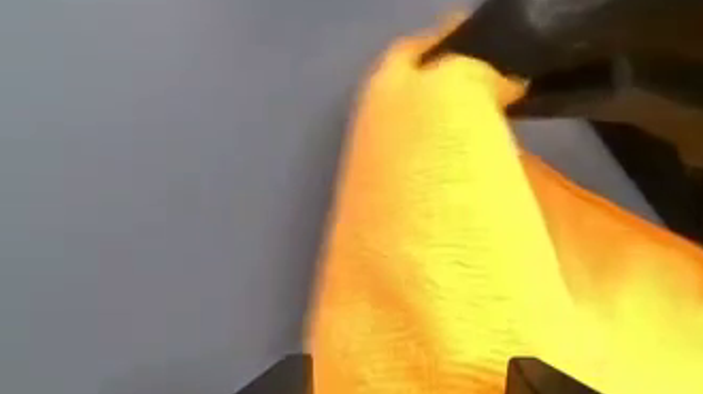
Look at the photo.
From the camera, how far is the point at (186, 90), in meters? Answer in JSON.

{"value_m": 0.170}

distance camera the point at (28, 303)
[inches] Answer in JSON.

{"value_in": 4.6}

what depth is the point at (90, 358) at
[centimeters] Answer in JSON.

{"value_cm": 11.7}

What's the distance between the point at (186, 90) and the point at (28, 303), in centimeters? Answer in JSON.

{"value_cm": 7.2}

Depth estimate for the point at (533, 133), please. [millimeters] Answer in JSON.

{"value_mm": 233}

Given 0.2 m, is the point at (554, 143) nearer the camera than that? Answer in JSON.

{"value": false}

